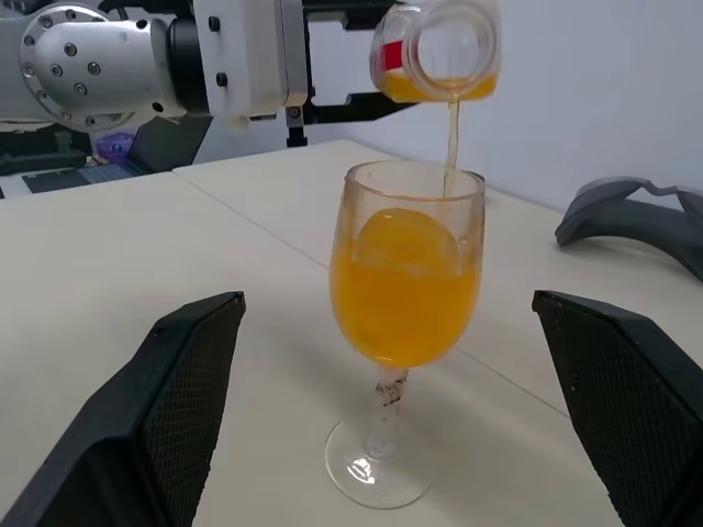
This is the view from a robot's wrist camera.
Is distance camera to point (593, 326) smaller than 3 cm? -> Nope.
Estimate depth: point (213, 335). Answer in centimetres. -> 8.2 cm.
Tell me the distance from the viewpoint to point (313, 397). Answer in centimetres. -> 30.1 cm.
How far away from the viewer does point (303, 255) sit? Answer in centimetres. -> 48.3 cm.
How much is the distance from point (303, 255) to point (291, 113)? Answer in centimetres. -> 27.6 cm.
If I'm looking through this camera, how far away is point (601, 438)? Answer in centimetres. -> 7.6 cm.
